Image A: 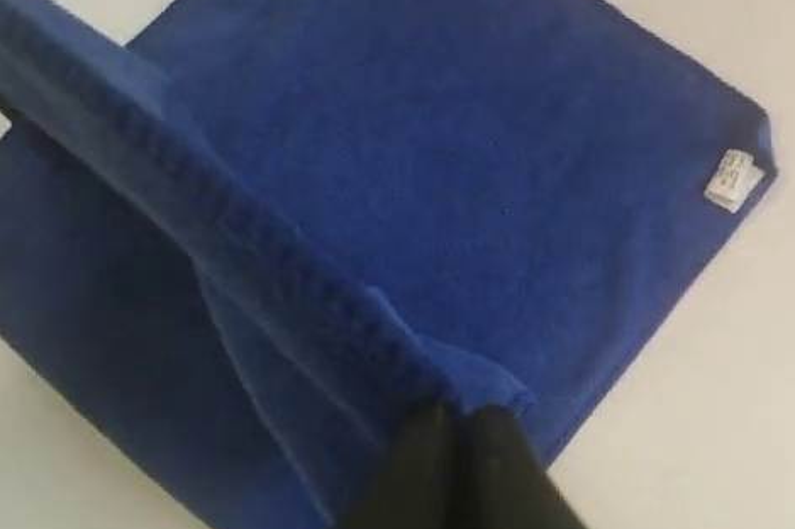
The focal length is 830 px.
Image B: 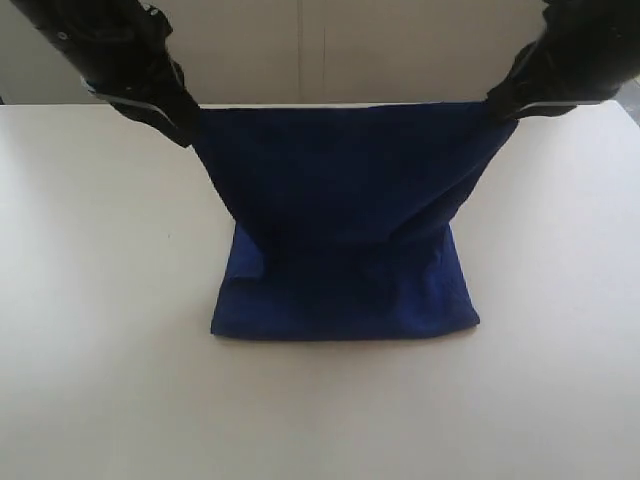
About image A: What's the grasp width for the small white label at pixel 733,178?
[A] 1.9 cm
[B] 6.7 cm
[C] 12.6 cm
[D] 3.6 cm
A
